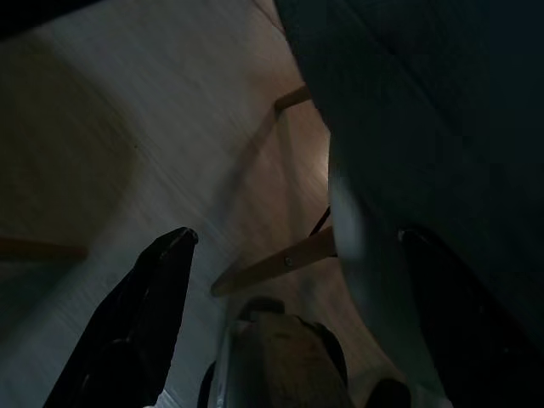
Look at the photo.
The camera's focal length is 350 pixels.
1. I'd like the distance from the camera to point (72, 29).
57.2 centimetres
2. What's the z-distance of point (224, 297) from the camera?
52.6 centimetres
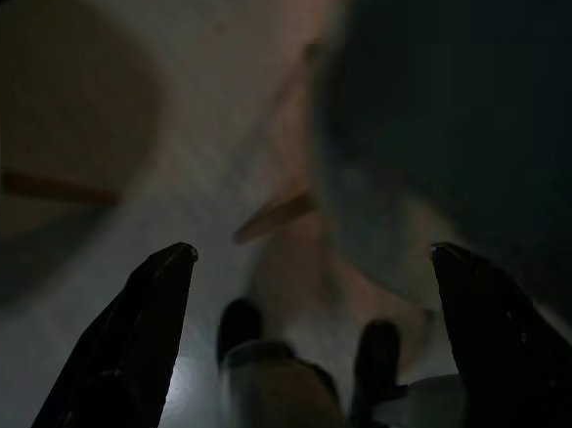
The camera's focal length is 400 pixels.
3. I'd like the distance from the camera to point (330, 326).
62.2 centimetres
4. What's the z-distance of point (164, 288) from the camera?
9.0 centimetres
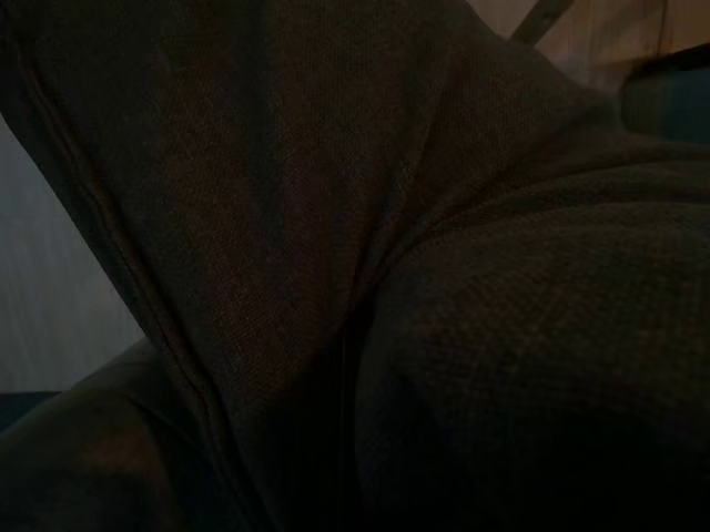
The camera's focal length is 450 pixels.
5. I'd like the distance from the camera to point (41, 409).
13.5 centimetres
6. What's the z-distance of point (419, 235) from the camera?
8.5 centimetres
